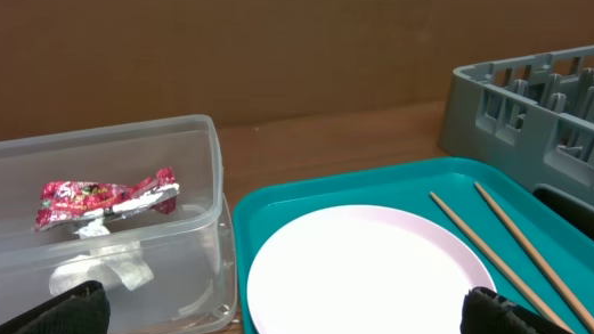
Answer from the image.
which nearer the point at x=556, y=201 or the point at x=471, y=322:
The point at x=471, y=322
which nearer the point at x=107, y=178 or the point at x=431, y=114:
The point at x=107, y=178
which nearer the point at x=185, y=110 or the point at x=458, y=287:
The point at x=458, y=287
the point at x=239, y=148 camera depth:
543 mm
dist the point at x=107, y=178 to the point at x=185, y=110:
233 mm
Euclidean distance the point at x=431, y=114 to the point at x=239, y=148:
317 mm
